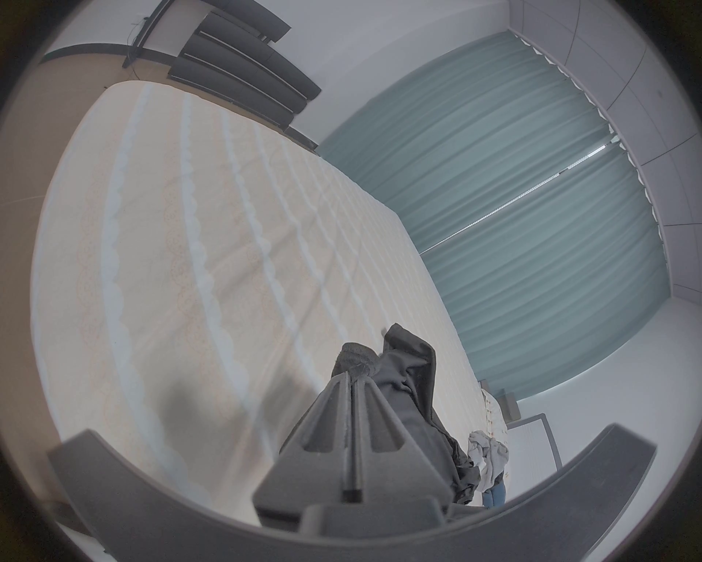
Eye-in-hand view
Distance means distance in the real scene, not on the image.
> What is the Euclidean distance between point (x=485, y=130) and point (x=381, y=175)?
1020 mm.
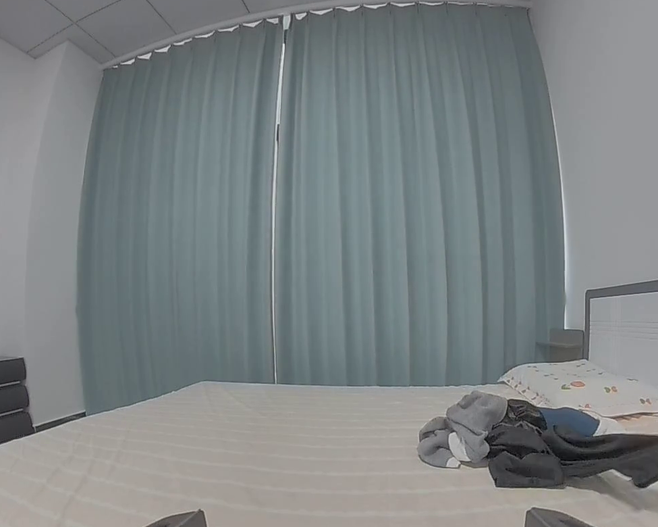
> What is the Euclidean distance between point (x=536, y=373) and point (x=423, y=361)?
716 mm.
